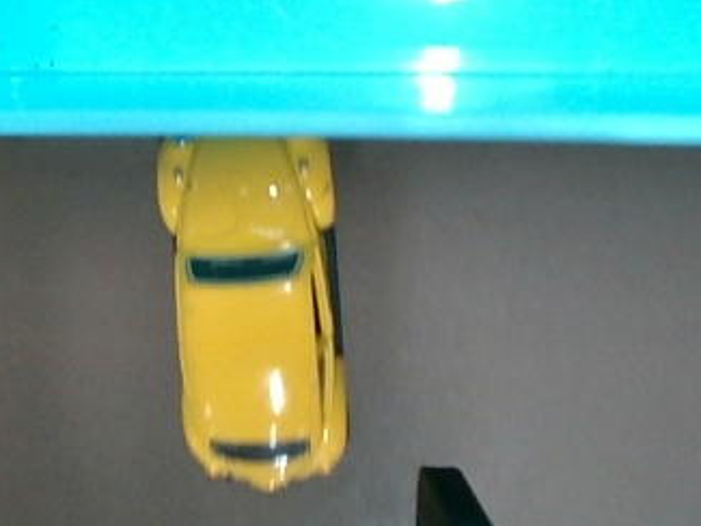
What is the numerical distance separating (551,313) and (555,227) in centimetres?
2.5

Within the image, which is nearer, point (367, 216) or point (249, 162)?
point (249, 162)

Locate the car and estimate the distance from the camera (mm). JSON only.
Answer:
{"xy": [255, 317], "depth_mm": 216}

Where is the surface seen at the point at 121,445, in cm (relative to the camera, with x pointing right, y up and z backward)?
(-7.1, -5.7, -25.7)

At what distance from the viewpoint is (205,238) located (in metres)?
0.22

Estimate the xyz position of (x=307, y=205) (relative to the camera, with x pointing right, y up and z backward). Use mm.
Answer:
(-12, 15, -222)

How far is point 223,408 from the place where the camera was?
0.727 ft

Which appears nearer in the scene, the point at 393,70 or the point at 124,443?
the point at 393,70

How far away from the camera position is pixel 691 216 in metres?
0.24

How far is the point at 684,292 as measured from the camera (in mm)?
248

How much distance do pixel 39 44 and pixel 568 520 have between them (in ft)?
0.68

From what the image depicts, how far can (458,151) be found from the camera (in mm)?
238

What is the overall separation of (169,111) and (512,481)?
16.7 centimetres

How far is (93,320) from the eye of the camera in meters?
0.25

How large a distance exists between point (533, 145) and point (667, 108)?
77mm

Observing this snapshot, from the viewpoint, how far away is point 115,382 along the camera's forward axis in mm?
252

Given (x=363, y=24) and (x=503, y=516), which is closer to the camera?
(x=363, y=24)

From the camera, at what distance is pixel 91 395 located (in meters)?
0.25
